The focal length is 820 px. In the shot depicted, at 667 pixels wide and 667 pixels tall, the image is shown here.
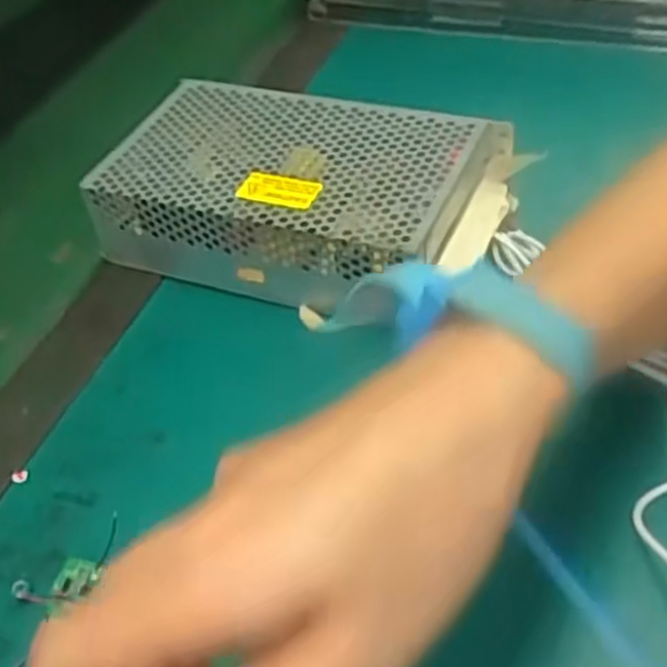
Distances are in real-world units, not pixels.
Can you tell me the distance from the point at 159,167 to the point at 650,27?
1.098ft

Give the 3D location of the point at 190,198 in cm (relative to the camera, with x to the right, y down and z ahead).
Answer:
(-6.9, -6.5, 39.6)

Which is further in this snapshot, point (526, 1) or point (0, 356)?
point (526, 1)

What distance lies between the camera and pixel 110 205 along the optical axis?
0.415 meters

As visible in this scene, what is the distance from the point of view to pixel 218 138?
0.428 m

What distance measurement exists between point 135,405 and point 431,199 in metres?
0.166

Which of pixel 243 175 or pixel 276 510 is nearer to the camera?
pixel 276 510

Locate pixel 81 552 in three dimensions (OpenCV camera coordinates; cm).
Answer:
(-9.9, 8.6, 31.9)

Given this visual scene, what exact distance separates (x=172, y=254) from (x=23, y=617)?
190mm

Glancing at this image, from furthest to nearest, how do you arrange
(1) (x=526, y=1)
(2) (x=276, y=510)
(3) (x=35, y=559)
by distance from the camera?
1. (1) (x=526, y=1)
2. (3) (x=35, y=559)
3. (2) (x=276, y=510)

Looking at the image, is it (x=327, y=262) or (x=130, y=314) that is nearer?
(x=327, y=262)

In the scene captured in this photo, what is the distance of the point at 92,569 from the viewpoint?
1.019ft

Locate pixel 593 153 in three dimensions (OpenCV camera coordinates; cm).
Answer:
(18.4, -12.7, 58.0)

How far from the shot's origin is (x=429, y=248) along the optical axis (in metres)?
0.368

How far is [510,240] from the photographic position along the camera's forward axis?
15.77 inches

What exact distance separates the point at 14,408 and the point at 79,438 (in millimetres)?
38

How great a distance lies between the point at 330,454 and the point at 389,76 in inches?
18.75

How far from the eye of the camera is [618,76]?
54.9cm

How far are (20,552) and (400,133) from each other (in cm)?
26.2

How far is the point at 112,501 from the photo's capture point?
0.340 metres

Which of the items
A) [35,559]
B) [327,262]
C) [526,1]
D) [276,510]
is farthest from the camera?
[526,1]

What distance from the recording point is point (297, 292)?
1.333ft

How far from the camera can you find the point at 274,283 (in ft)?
1.335
